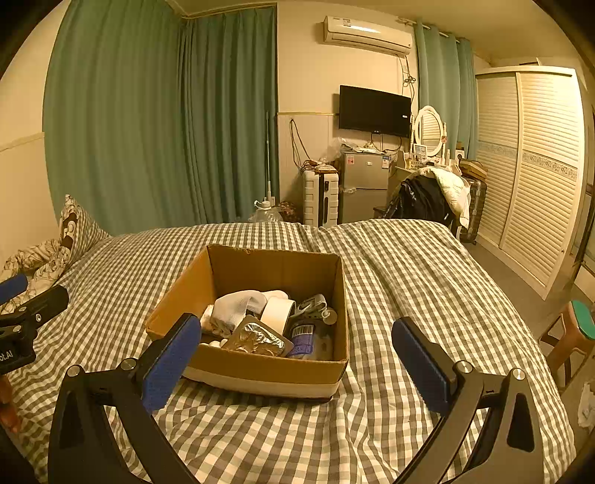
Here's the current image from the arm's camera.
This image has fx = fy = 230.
> Distance between the dark television at <373, 110> and the pale sock at <238, 305> please
A straight line from the dark television at <373, 110> to the pale sock at <238, 305> would be 217.9 cm long.
> how much further is the bed at <391, 268> than the open cardboard box at <231, 363> from the cam
Depth-wise, the bed at <391, 268> exceeds the open cardboard box at <231, 363> by 27.7 cm.
> Distance of the white suitcase at <319, 198> from the lens?
The white suitcase at <319, 198> is at a depth of 178.7 cm.
